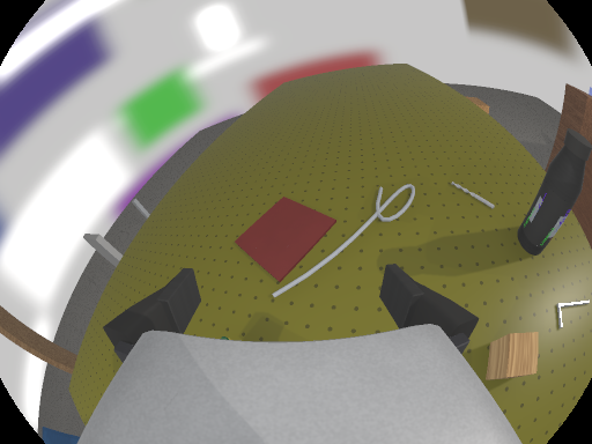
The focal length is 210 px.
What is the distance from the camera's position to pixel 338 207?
0.262 m

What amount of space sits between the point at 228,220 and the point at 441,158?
0.354 meters

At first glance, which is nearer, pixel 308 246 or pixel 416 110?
pixel 308 246

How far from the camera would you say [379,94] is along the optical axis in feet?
1.779

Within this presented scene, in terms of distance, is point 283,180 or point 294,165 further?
point 294,165

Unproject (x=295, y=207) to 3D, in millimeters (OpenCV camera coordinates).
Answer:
(-1, -20, 282)

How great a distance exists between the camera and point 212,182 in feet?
1.436

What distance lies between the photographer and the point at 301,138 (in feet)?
1.459

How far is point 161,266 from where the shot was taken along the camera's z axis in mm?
297

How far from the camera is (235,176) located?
16.37 inches

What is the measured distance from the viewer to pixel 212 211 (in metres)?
0.354

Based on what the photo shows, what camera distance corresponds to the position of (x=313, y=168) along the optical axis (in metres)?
0.342

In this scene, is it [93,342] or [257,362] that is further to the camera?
[93,342]

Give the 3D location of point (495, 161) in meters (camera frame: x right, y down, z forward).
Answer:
(0.328, -0.100, 0.220)

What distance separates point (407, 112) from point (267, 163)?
0.355m

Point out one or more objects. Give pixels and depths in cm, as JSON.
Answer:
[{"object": "tile", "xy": [285, 236], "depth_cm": 25.2}]

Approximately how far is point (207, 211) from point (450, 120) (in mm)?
544

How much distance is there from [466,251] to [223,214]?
34.5 cm
